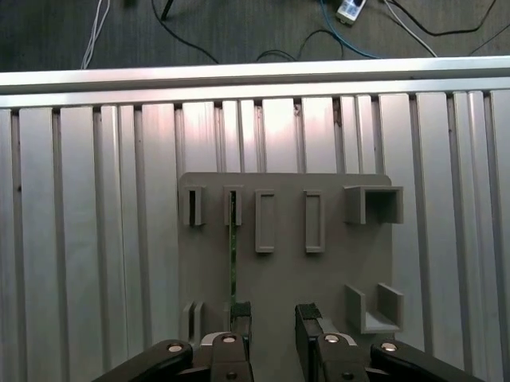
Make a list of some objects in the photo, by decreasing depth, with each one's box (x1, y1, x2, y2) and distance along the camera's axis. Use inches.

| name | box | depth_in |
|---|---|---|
| gray plastic fixture board | [178, 173, 403, 381] | 11.9 |
| green circuit board | [229, 192, 237, 306] | 11.1 |

